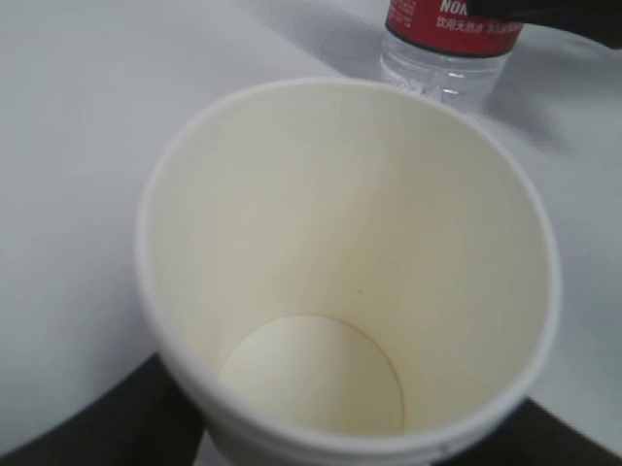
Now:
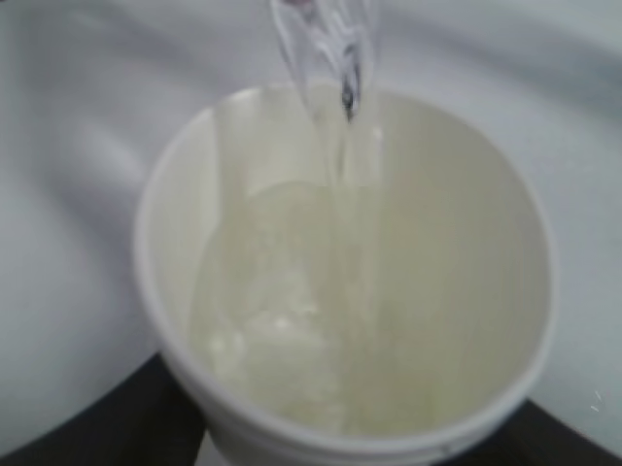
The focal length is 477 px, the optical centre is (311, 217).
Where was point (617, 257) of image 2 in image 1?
[605, 159]
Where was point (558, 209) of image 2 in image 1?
[553, 121]
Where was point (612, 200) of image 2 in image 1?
[609, 123]
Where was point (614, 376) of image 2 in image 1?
[584, 233]
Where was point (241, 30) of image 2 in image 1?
out of view
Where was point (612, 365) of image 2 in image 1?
[584, 226]
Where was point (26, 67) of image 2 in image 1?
out of view
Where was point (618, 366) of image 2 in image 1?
[590, 228]
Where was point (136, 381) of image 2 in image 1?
on the gripper
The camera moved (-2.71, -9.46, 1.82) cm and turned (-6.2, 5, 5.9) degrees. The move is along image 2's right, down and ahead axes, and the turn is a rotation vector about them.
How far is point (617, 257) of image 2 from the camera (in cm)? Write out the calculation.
Match in image 1: (605, 159)
Lens distortion: small
Without the rotation = (605, 159) rotated by (6.2, -5, -5.9) degrees = (546, 83)
Shift in y = 83 - 257 = -174 px
Pixels from centre = 83 - 217 = -134 px
Depth = (focal length * move down - pixels from centre * move ahead) / shift = (477 * (-9.46) - (-134) * 1.82) / (-174) = (-4512.42 - (-243.88)) / (-174) = -4268.54 / (-174) = 24.5 cm
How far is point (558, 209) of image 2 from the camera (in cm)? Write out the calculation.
Match in image 1: (553, 121)
Lens distortion: small
Without the rotation = (553, 121) rotated by (6.2, -5, -5.9) degrees = (496, 48)
Shift in y = 48 - 209 = -161 px
Pixels from centre = 48 - 217 = -169 px
Depth = (focal length * move down - pixels from centre * move ahead) / shift = (477 * (-9.46) - (-169) * 1.82) / (-161) = (-4512.42 - (-307.58)) / (-161) = -4204.84 / (-161) = 26.1 cm
